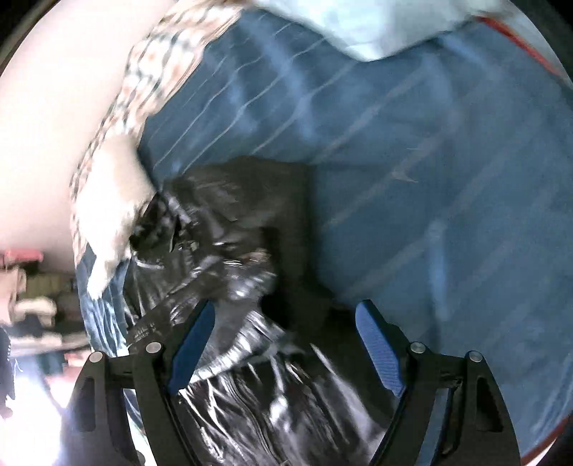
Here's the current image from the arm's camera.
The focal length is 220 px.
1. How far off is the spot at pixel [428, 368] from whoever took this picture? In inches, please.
2.1 in
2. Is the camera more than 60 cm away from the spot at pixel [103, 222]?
no
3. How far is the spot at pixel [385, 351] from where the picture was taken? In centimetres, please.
7.2 cm
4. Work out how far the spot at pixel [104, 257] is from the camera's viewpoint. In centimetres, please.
30.3 cm
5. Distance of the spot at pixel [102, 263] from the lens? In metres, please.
0.309 m
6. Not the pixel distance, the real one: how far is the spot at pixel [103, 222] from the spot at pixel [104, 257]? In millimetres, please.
72 mm
